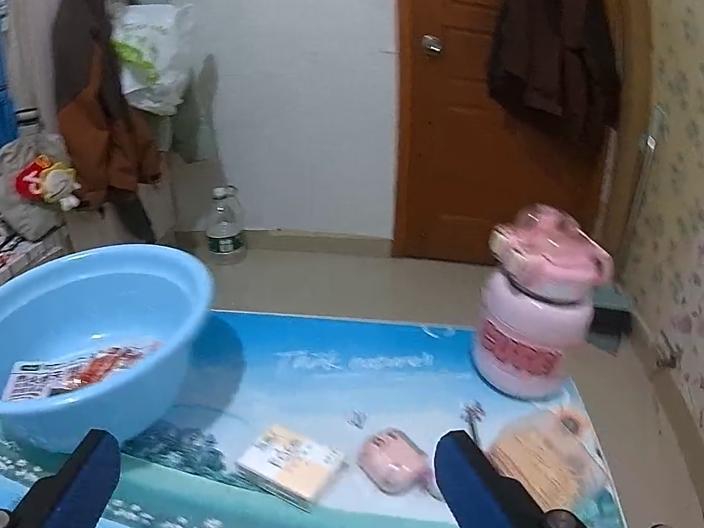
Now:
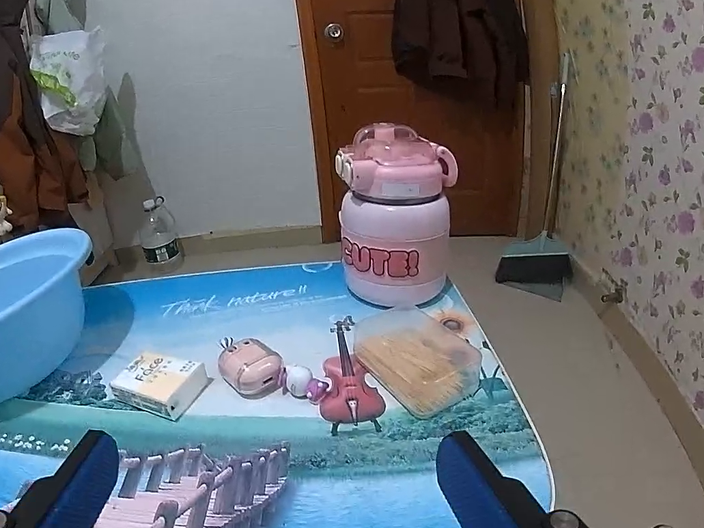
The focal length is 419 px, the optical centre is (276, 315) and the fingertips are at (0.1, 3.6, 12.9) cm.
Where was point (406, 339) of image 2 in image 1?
[534, 440]
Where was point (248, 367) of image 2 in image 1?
[398, 468]
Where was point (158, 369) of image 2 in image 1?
[296, 455]
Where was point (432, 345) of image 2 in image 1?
[555, 449]
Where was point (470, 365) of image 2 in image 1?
[586, 474]
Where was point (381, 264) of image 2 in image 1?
[523, 359]
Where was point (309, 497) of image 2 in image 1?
out of view
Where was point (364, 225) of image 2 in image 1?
[513, 316]
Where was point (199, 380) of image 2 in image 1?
[337, 469]
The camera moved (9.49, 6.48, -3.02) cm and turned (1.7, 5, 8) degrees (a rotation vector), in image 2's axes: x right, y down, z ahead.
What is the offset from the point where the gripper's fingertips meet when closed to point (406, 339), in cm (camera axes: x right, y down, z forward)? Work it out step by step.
In image 1: (534, 440)
Lens distortion: too large to triangulate
Depth ≈ 33.5 cm
Right of the camera ≈ 10.7 cm
Down from the camera ≈ 2.0 cm
Offset = (right, down, depth) − fingertips = (10.7, 2.0, 33.5) − (0.1, 3.6, 12.9) = (10.6, -1.6, 20.6) cm
Between the fingers? no
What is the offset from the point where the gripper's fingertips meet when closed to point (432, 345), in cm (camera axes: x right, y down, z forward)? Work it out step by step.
In image 1: (555, 449)
Lens distortion: too large to triangulate
Depth ≈ 33.1 cm
Right of the camera ≈ 12.9 cm
Down from the camera ≈ 2.5 cm
Offset = (right, down, depth) − fingertips = (12.9, 2.5, 33.1) − (0.1, 3.6, 12.9) = (12.8, -1.1, 20.2) cm
Between the fingers? no
